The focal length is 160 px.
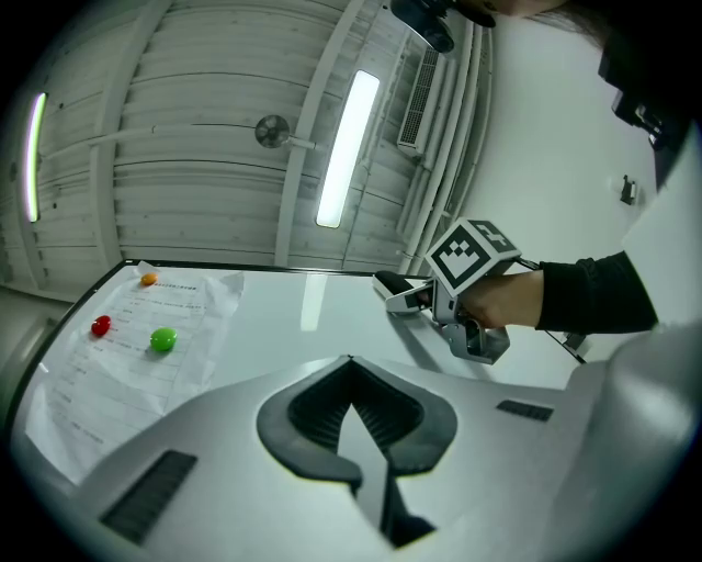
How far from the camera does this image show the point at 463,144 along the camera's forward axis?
117.9cm

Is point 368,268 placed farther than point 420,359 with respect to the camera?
Yes

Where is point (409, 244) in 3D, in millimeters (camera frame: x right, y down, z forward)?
(572, -338, 1522)

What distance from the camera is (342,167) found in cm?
100.0

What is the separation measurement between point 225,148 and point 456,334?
64.39 inches

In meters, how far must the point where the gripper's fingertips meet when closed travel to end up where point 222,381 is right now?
0.132

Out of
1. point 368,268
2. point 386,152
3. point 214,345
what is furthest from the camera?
point 368,268

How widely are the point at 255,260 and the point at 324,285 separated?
4.612 feet

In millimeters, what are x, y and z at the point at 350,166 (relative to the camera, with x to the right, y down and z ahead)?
(2, -779, 1011)

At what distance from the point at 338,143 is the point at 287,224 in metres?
0.675

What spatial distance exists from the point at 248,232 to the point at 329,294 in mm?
1364

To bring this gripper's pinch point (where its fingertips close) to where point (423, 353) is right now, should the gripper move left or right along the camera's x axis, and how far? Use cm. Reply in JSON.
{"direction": "right", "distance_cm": 9.2}

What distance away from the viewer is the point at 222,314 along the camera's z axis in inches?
7.03

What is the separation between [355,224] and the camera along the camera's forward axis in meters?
1.603

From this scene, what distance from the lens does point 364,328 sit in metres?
0.231

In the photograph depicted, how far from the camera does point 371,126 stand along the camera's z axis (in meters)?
0.977

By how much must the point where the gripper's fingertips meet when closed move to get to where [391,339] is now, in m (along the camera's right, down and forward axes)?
(0.050, 0.032, 0.112)

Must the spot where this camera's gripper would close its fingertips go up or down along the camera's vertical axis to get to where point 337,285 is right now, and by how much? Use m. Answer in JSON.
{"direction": "up", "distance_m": 0.041}

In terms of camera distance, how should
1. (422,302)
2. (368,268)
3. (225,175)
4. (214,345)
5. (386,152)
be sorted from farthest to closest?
(368,268), (386,152), (225,175), (422,302), (214,345)

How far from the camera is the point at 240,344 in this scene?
15.5 cm

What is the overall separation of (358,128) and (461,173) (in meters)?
1.312

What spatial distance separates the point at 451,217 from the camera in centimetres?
158.1

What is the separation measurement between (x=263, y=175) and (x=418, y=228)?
141.0 cm

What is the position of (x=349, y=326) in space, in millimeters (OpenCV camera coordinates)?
(-1, 67, 228)

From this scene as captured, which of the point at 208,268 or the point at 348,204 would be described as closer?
the point at 208,268

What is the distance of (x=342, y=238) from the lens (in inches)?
64.48

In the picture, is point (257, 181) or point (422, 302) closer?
point (422, 302)
